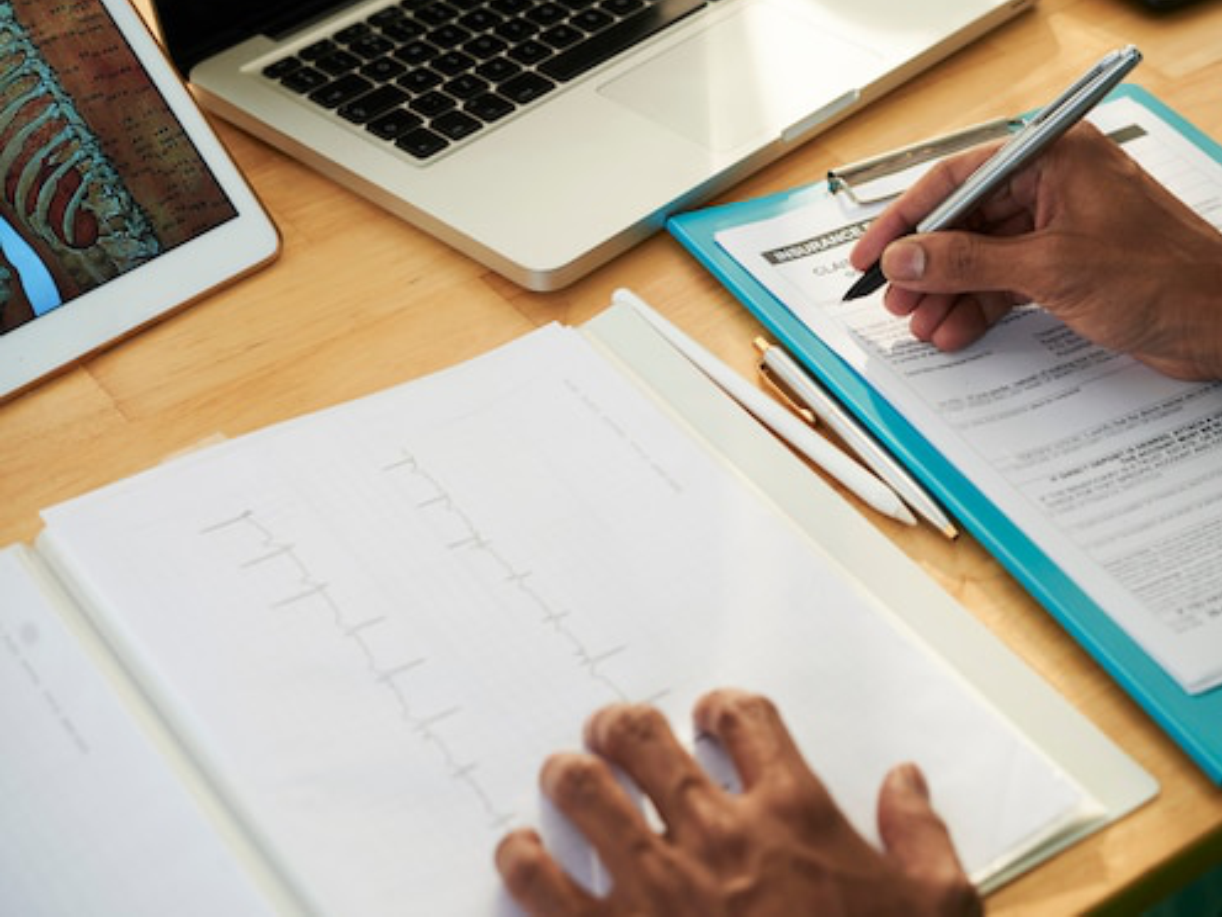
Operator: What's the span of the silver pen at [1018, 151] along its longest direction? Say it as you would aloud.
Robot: Fifteen centimetres
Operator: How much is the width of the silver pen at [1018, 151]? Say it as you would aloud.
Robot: One centimetre
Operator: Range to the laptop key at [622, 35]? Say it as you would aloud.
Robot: One hundred three centimetres
